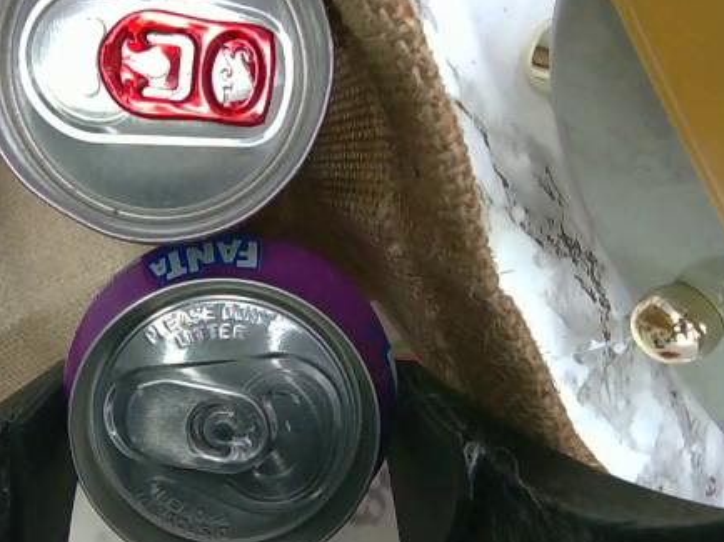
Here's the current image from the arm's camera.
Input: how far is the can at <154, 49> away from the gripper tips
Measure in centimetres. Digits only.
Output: 8
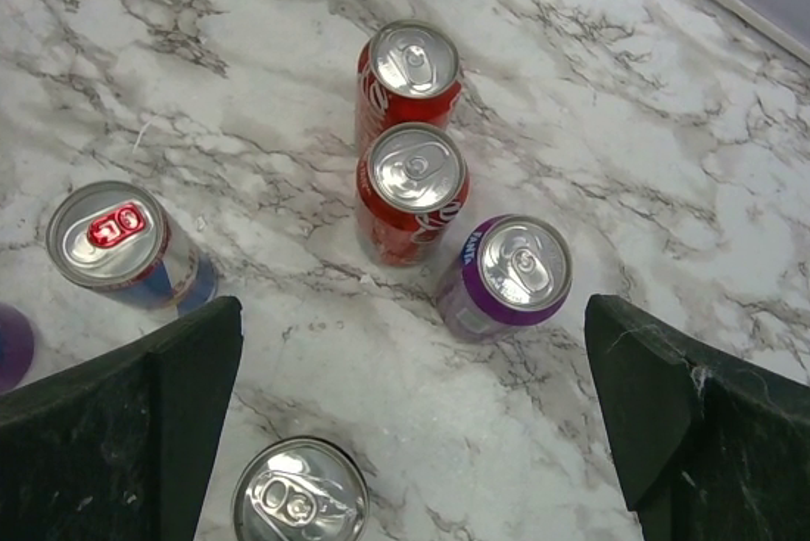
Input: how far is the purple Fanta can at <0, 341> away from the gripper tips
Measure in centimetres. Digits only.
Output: 30
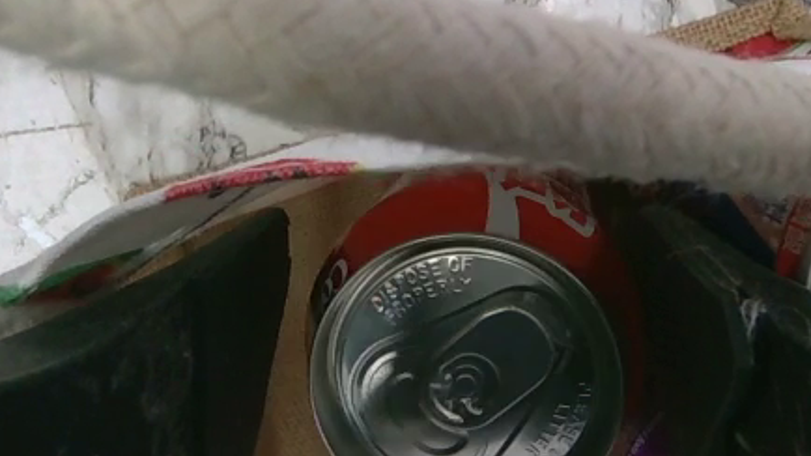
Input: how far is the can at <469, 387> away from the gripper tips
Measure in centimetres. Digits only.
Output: 4
